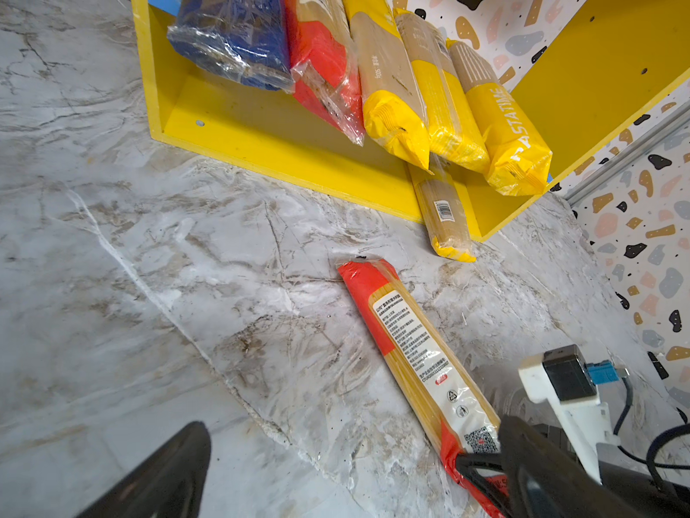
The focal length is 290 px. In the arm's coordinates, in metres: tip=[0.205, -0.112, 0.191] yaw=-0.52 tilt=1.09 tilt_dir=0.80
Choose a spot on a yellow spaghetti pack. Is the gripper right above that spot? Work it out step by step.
Yellow spaghetti pack: pixel (444, 215)
Going straight down, the gripper lands at: (255, 461)
Gap right in the image ~ 0.216 m
Gap up in the image ~ 0.291 m
Image right, in the arm's axes = (cos(yaw), sin(yaw)) = (cos(-0.52), sin(-0.52)) = (0.868, -0.497)
Image up, in the arm's axes = (-sin(yaw), cos(yaw)) = (0.497, 0.868)
Move = gap right * image right + gap up * image up = 0.216 * (0.868, -0.497) + 0.291 * (0.497, 0.868) = (0.332, 0.145) m
Goal = tip + move = (0.205, -0.112) + (0.332, 0.145) = (0.537, 0.033) m
Length of the move = sqrt(0.332**2 + 0.145**2) = 0.362 m
Lined up (within 0.02 m)? 0.362 >= 0.02, so no
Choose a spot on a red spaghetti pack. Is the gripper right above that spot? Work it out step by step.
Red spaghetti pack: pixel (414, 341)
Going straight down, the gripper lands at: (255, 461)
Gap right in the image ~ 0.136 m
Gap up in the image ~ 0.099 m
Image right, in the arm's axes = (cos(yaw), sin(yaw)) = (cos(-0.52), sin(-0.52)) = (0.868, -0.497)
Image up, in the arm's axes = (-sin(yaw), cos(yaw)) = (0.497, 0.868)
Move = gap right * image right + gap up * image up = 0.136 * (0.868, -0.497) + 0.099 * (0.497, 0.868) = (0.167, 0.018) m
Goal = tip + move = (0.205, -0.112) + (0.167, 0.018) = (0.372, -0.094) m
Length of the move = sqrt(0.167**2 + 0.018**2) = 0.168 m
Lined up (within 0.02 m)? 0.168 >= 0.02, so no
